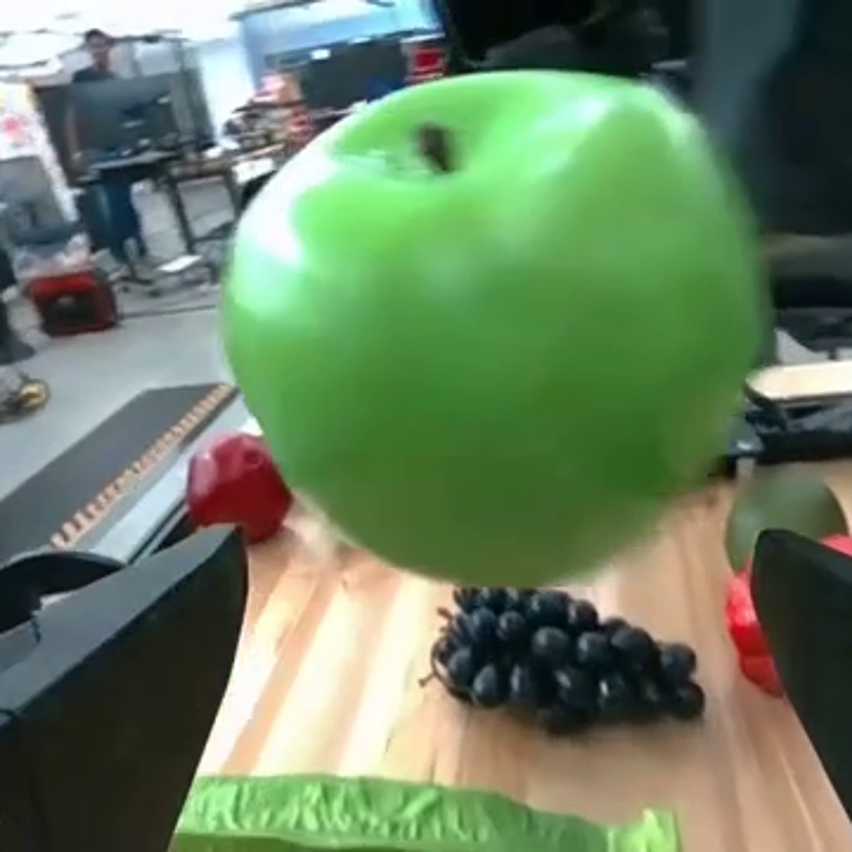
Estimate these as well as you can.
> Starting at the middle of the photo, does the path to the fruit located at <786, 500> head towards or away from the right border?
towards
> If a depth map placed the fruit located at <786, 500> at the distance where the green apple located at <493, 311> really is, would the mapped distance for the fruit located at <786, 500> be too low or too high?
too low
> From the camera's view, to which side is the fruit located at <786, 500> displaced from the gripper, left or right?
right
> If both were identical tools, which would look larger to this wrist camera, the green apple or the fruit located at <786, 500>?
the green apple
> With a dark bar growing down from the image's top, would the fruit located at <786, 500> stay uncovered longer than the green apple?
yes
